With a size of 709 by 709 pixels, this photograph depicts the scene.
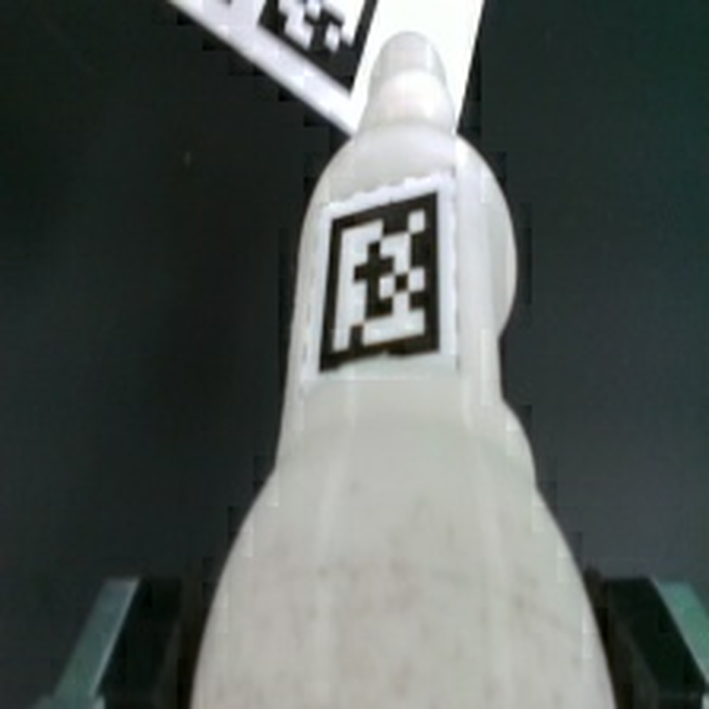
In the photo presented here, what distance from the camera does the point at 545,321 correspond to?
0.220m

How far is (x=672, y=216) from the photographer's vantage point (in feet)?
0.809

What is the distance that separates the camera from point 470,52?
0.811 ft

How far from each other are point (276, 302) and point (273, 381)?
0.063ft

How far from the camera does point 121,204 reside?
19.7 cm

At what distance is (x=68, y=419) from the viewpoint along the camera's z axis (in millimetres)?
175

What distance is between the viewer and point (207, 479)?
7.02 inches

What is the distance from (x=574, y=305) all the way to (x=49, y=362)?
0.695 ft

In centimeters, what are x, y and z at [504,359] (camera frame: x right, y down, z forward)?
(6.1, 0.2, 21.2)

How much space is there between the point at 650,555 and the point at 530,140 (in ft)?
0.381

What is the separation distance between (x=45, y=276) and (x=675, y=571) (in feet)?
0.830

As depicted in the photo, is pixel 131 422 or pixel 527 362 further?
pixel 527 362

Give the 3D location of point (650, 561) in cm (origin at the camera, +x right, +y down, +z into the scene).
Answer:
(11.7, 4.8, 20.2)

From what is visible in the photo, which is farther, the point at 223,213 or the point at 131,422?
the point at 223,213

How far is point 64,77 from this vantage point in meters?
0.206

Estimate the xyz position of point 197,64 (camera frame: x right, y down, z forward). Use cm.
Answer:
(-7.0, -7.0, 21.8)

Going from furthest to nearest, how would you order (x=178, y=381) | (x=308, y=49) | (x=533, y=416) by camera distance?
1. (x=308, y=49)
2. (x=533, y=416)
3. (x=178, y=381)

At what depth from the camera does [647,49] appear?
0.272 metres

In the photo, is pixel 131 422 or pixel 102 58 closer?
pixel 131 422

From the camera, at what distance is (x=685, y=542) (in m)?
0.206

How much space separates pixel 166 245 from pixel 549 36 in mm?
198

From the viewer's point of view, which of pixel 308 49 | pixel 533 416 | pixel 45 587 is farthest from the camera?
pixel 308 49

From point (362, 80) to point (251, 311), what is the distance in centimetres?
8.3
